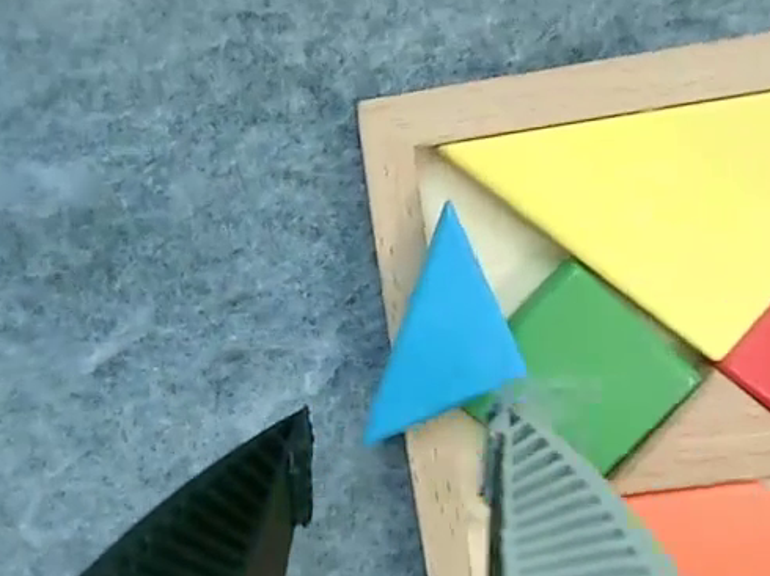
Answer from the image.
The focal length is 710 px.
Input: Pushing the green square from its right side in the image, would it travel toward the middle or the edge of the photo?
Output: The middle
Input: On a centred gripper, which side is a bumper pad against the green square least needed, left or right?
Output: Left
